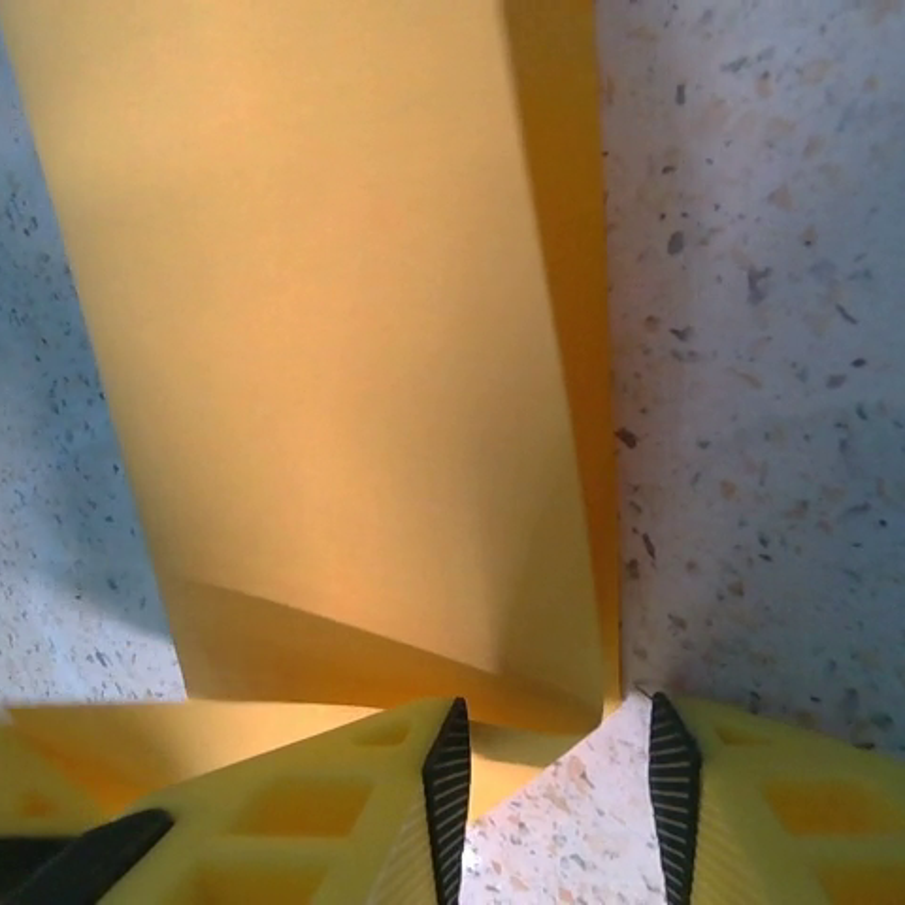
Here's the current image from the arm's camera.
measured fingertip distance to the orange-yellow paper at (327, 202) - 8 cm
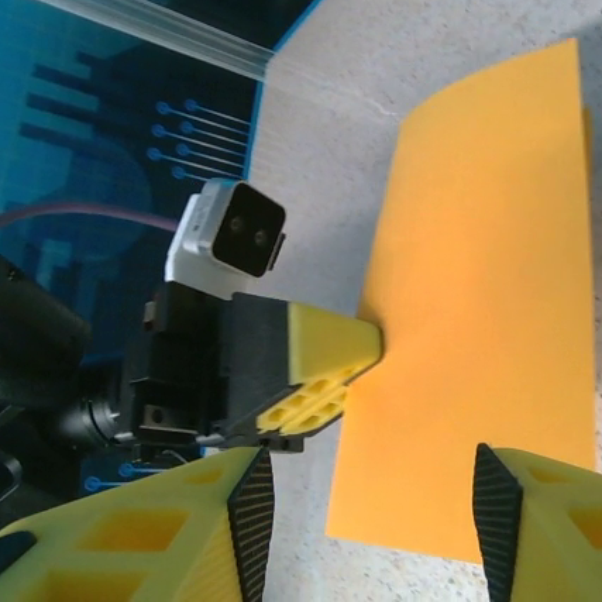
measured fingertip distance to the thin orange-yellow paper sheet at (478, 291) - 13 cm
